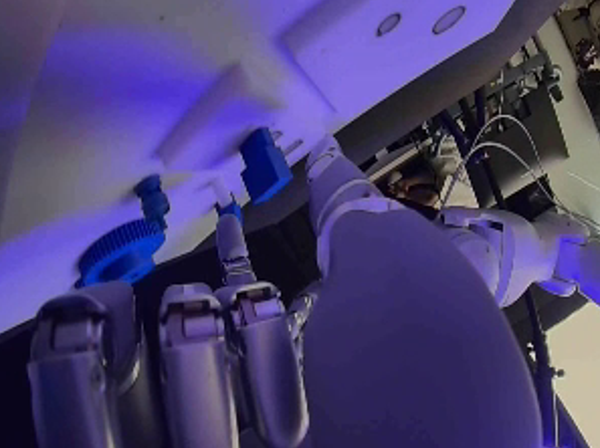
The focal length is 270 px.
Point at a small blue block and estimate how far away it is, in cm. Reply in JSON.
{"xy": [265, 172], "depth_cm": 12.8}
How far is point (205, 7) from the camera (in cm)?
5.9
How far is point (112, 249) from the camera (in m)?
0.134
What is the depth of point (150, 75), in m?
0.068
